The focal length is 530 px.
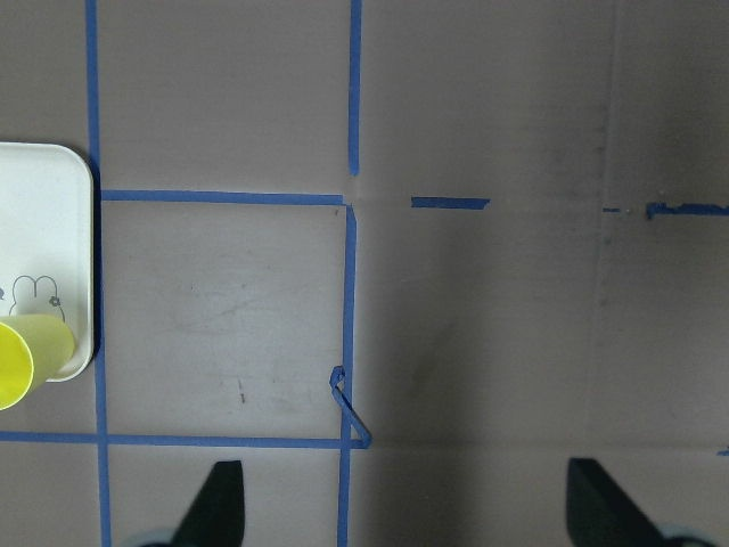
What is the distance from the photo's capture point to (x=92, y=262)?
0.493 metres

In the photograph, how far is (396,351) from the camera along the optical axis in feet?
1.681

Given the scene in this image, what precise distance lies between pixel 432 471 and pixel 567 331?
0.633 feet

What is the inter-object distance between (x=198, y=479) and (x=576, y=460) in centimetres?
47.1

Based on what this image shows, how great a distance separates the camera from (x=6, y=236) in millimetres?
492

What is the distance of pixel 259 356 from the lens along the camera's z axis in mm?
511

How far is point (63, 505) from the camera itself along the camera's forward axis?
526 millimetres

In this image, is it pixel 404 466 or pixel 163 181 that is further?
pixel 404 466

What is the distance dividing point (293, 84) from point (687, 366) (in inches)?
18.39

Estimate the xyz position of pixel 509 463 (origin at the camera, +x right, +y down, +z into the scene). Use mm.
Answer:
(140, 191, 527)

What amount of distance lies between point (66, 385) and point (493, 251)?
434 millimetres

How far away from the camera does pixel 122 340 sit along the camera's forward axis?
0.507 metres

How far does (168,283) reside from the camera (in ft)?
1.646

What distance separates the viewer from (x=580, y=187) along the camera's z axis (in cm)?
49.7

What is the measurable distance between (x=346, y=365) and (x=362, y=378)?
2.1 cm

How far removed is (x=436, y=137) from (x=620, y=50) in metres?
0.186

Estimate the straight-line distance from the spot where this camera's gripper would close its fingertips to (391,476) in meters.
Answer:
0.395

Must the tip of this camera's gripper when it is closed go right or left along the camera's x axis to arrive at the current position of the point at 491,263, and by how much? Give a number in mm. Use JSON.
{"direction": "right", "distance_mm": 105}

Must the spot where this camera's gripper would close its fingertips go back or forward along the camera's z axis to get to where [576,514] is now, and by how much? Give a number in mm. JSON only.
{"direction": "back", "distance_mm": 22}

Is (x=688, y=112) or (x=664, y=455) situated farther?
(x=664, y=455)

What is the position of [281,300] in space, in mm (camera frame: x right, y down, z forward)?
(-84, 26, 505)

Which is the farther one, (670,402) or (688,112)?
(670,402)

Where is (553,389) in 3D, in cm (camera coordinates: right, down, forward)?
(18.1, 11.5, 51.9)

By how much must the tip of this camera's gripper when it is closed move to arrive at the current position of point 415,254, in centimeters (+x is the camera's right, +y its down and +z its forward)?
(3.2, -7.6, 34.2)

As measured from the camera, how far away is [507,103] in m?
0.487
